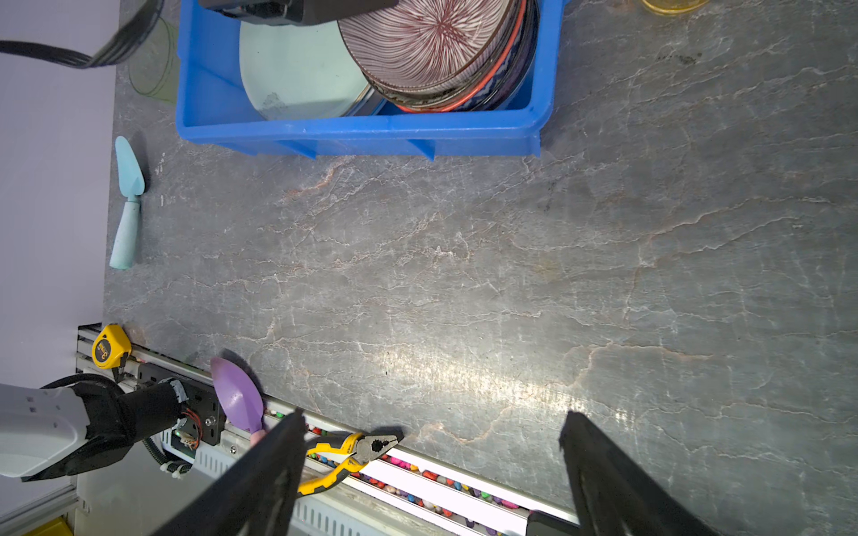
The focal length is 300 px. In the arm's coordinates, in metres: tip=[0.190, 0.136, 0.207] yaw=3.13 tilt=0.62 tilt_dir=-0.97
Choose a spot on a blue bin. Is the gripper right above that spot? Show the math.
Blue bin: pixel (329, 138)
Spot straight below the gripper: (511, 323)
Offset right in the picture ≈ -0.133 m
Offset up in the picture ≈ 0.146 m
Picture right, in the arm's axes = (cos(yaw), sin(yaw)) = (cos(3.13), sin(3.13)) = (-1.000, 0.012)
Picture up, in the arm's axes = (-sin(yaw), cos(yaw)) = (-0.012, -1.000)
Move = offset right × picture right + offset up × picture up = -0.133 × (-1.000, 0.012) + 0.146 × (-0.012, -1.000) = (0.131, -0.148) m
Target = tip + move = (0.190, 0.136) + (0.131, -0.148) = (0.321, -0.012) m
Distance to move = √(0.131² + (-0.148)²) = 0.198 m
Lined up (within 0.02 m)? 0.198 ≥ 0.02, so no
